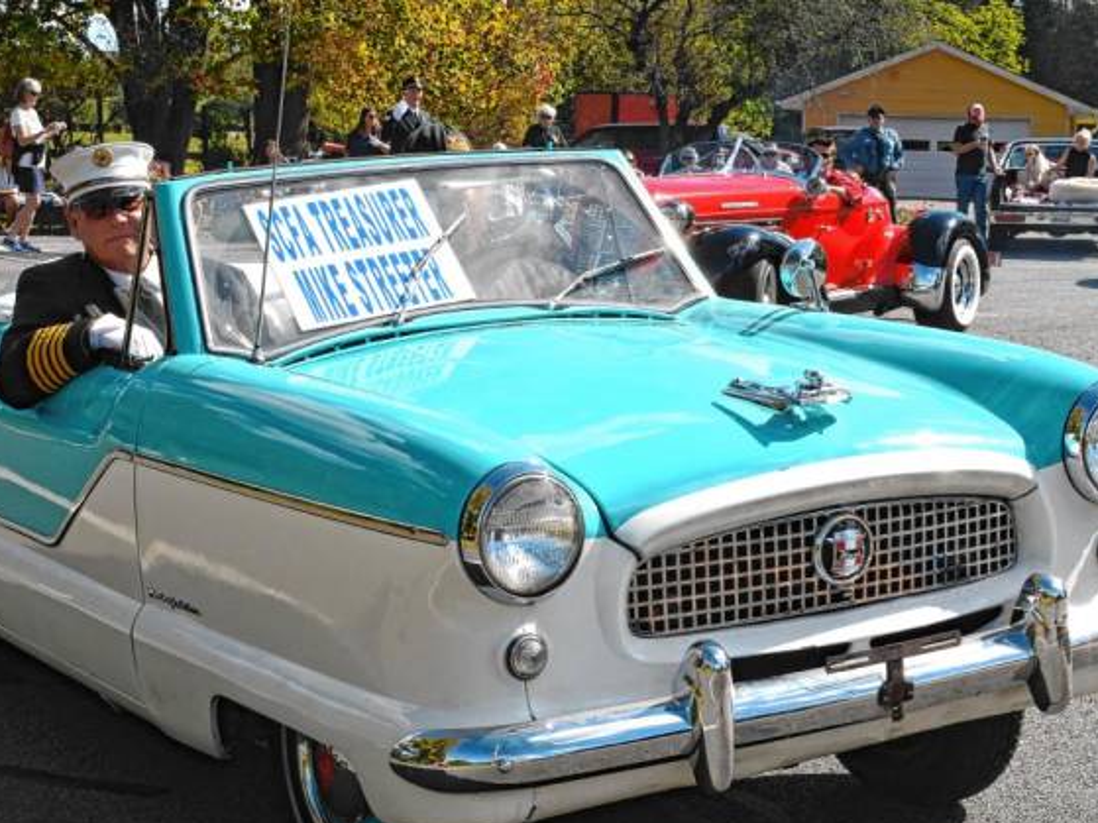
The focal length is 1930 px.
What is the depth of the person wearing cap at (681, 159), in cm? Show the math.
Endpoints: (661, 166), (701, 166)
Physical size ≈ 34.8 cm
Size in the image = 701 - 661 = 40 px
Depth = focal length * physical size / size in the image = 1930 * 34.8 / 40 = 1679.1 cm
